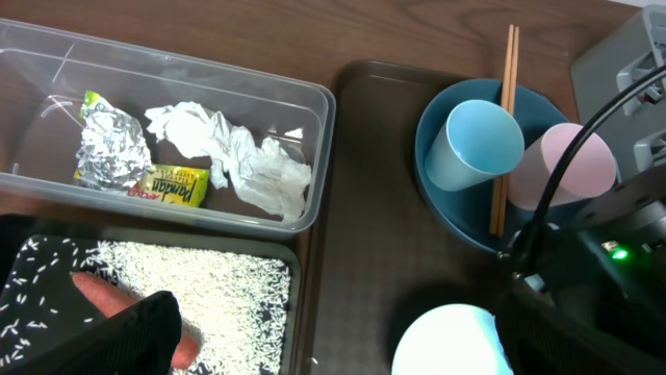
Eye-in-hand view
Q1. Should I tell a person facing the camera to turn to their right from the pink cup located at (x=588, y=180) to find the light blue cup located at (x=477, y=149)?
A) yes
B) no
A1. A

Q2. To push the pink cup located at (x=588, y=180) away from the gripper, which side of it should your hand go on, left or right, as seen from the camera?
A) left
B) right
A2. A

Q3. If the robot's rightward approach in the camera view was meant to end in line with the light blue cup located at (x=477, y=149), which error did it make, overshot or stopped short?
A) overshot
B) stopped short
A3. B

